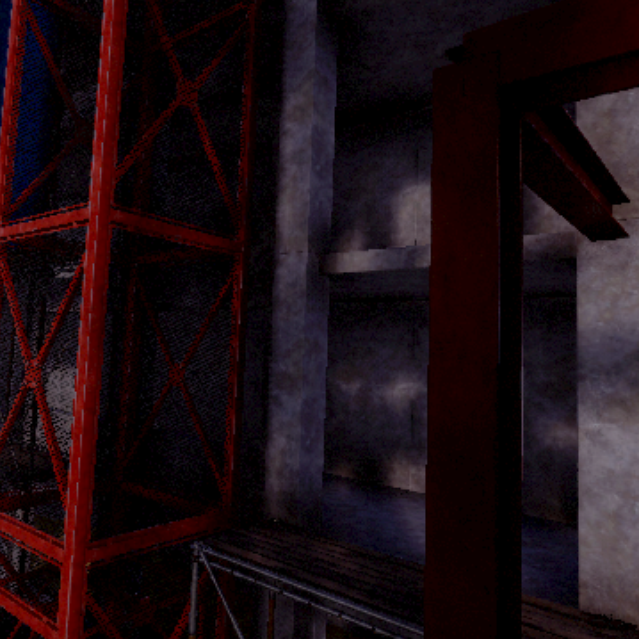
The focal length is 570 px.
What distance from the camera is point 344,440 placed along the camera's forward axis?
12.5m

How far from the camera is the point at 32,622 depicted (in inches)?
256

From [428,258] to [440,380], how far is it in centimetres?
482

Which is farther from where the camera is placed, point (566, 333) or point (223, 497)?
point (566, 333)

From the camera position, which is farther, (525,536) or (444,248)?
(525,536)

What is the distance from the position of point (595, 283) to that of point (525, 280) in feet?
7.29

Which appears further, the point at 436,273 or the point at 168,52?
the point at 168,52

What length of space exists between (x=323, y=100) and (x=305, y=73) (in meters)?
0.47

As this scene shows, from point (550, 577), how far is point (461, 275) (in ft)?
19.7

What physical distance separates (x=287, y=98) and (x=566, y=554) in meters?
7.58

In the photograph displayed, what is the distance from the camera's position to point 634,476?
19.4 feet

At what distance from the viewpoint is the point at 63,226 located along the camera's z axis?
698 cm

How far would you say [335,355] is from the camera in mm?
12731

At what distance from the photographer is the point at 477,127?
113 inches

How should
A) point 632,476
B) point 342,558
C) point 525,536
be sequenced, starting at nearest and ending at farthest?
point 632,476
point 342,558
point 525,536

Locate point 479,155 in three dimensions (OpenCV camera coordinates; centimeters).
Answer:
(75, -80, 286)

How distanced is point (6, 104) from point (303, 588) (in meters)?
7.82

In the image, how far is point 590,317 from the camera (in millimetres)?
6200

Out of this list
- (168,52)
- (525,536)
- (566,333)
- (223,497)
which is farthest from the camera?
(566,333)

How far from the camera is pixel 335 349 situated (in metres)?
12.7

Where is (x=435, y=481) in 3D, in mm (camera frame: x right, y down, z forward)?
(532, 772, 2871)

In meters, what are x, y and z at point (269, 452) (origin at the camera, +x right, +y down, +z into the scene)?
(-0.77, 1.93, 8.32)

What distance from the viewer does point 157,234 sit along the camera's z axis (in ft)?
24.0
